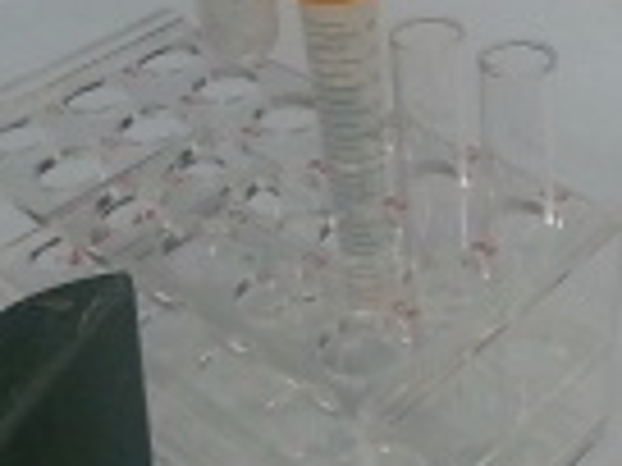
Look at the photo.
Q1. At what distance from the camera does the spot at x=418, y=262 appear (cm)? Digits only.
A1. 20.3

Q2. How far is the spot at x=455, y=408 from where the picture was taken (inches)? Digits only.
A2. 8.2

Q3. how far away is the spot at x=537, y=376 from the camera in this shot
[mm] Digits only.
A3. 220

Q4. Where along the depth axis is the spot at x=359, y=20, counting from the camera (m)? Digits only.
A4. 0.209

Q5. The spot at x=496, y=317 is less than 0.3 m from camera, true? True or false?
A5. true

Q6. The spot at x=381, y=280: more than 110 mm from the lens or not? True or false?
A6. true

